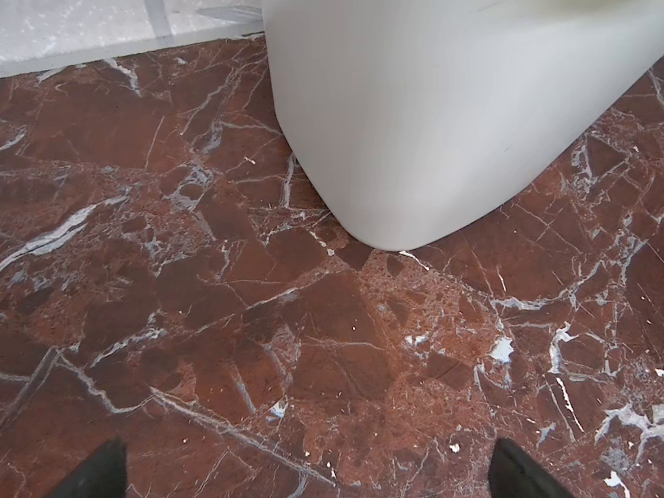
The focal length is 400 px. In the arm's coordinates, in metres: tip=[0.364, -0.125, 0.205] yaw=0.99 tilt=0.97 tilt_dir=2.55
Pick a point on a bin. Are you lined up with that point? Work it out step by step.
Bin: at (418, 98)
Where the gripper would land if lowered vertically: (297, 471)
Error right in the image ≈ 0.050 m
Error up in the image ≈ 0.128 m
Image right, in the arm's axes = (cos(yaw), sin(yaw)) = (cos(0.99), sin(0.99)) = (0.549, 0.836)
Image up, in the arm's axes = (-sin(yaw), cos(yaw)) = (-0.836, 0.549)
Move = error right × image right + error up × image up = 0.050 × (0.549, 0.836) + 0.128 × (-0.836, 0.549) = (-0.080, 0.112) m
New position = tip + move = (0.364, -0.125) + (-0.080, 0.112) = (0.284, -0.013) m
Distance to move = √((-0.080)² + 0.112²) = 0.138 m
Lined up (within 0.02 m)? 0.138 ≥ 0.02, so no
